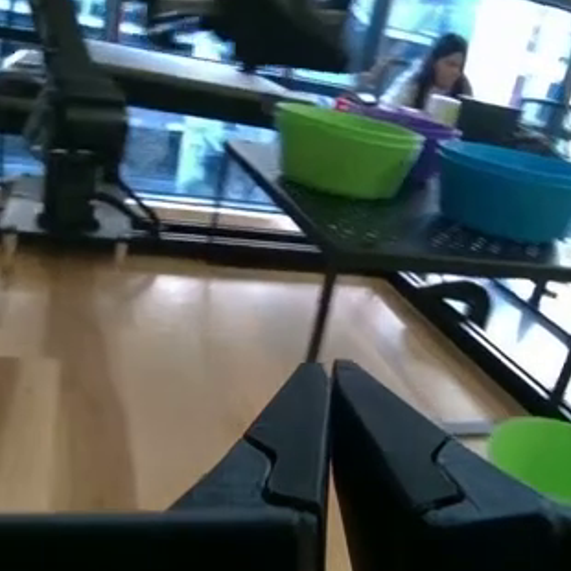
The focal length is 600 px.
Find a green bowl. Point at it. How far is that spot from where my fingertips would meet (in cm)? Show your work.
Where the fingertips would meet: at (333, 386), depth ≈ 10.9 cm
Green bowl: at (349, 153), depth ≈ 44.4 cm
Ahead = object depth − fingertip depth = 44.4 − 10.9 = 33.5 cm
Right of the fingertips ≈ 4.4 cm
Down from the fingertips ≈ -11.6 cm
Total distance = √(ahead² + right² + down²) = √(33.5² + 4.4² + (-11.6)²) = 35.7 cm
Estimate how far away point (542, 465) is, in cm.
38.7
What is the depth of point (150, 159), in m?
3.18
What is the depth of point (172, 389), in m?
0.42
